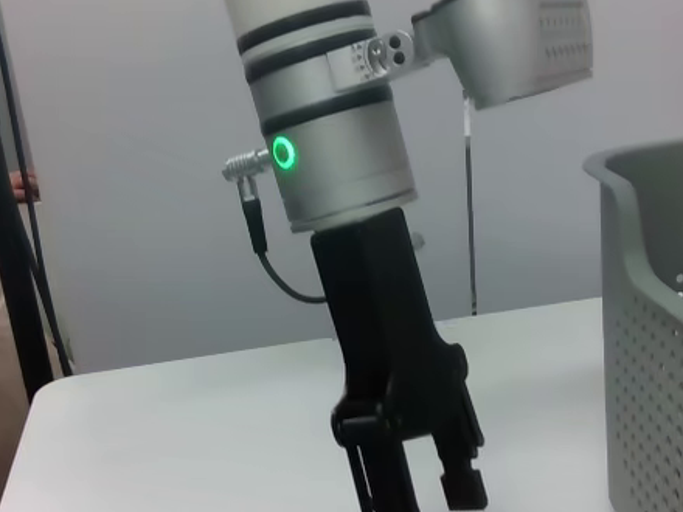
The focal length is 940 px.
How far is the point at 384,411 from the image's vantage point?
1.330ft

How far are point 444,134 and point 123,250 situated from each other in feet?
1.019

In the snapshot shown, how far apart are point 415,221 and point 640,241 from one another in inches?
18.23

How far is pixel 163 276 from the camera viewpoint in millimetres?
870

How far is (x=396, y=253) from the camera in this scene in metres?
0.401

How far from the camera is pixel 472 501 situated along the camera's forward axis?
0.454 m

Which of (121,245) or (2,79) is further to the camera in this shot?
(2,79)

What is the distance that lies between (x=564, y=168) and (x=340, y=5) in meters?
0.522

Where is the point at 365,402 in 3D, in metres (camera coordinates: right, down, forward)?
(0.011, 0.065, 0.412)

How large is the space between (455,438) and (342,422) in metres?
0.058

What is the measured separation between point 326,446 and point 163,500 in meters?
0.112

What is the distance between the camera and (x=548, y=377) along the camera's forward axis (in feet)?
2.243

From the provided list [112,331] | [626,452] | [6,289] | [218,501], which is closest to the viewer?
[626,452]

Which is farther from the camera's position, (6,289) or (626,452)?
(6,289)

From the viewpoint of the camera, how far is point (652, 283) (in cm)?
41.0

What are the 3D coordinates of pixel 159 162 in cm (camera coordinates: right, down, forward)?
(-16.2, -8.3, 83.6)

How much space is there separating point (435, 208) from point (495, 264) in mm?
83

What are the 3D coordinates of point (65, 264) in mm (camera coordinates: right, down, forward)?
(-254, 8, 862)

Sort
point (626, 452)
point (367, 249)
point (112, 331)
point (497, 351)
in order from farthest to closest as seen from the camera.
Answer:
point (112, 331) > point (497, 351) > point (626, 452) > point (367, 249)

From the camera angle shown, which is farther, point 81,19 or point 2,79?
point 2,79

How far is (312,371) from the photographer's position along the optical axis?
725 millimetres

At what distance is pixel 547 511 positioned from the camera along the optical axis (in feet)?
1.735

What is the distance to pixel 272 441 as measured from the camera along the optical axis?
2.053 ft
